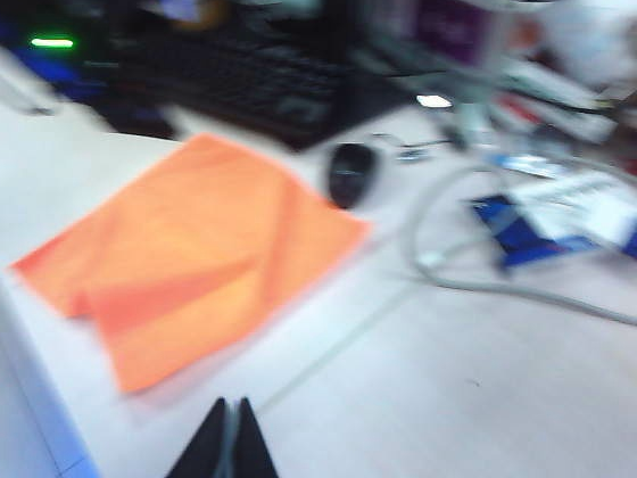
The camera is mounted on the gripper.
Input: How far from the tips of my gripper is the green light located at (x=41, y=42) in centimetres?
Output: 32.2 cm
